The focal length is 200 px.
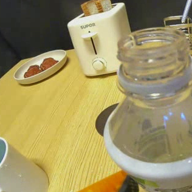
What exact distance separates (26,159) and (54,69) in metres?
0.378

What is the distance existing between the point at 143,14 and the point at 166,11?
81 mm

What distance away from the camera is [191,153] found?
80 millimetres

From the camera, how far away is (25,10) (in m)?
0.807

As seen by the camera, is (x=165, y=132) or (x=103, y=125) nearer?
(x=165, y=132)

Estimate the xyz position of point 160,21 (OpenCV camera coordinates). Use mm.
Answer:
(205, -300, 626)

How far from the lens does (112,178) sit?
0.134 meters

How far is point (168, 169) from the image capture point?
0.082m

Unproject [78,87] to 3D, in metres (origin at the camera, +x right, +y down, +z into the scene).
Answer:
(-0.045, -0.024, 0.489)

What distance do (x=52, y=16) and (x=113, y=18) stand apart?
46.6 cm

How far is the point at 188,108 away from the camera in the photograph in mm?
82

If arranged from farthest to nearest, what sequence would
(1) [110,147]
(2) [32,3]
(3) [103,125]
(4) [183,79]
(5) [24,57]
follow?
(5) [24,57] → (2) [32,3] → (3) [103,125] → (1) [110,147] → (4) [183,79]

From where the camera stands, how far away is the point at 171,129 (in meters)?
0.083

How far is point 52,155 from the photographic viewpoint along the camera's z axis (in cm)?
32.6

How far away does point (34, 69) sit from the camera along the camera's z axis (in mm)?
646

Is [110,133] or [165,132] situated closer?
[165,132]

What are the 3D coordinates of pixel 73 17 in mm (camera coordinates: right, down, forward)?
(-113, -342, 743)

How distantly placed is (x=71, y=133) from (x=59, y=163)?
68 mm

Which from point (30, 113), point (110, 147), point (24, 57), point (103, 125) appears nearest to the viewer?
point (110, 147)

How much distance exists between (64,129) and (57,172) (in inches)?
4.04

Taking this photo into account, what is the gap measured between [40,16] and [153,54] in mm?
863

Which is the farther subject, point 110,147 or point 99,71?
point 99,71

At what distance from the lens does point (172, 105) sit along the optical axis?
8.2cm
